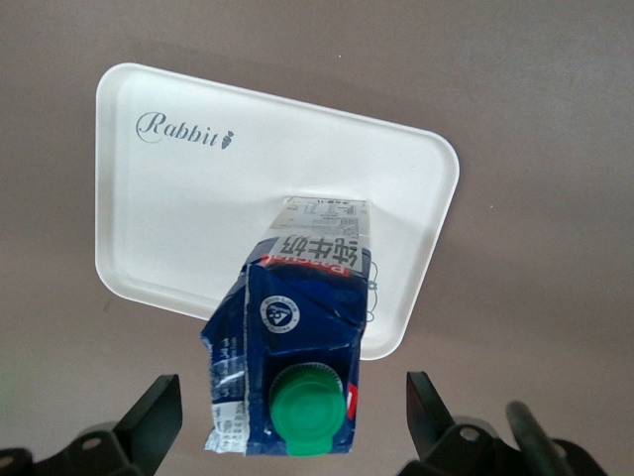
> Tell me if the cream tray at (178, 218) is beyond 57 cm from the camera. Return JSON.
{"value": false}
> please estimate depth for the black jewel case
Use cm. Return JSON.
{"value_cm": null}
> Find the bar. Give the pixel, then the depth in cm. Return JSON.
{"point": null, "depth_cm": null}
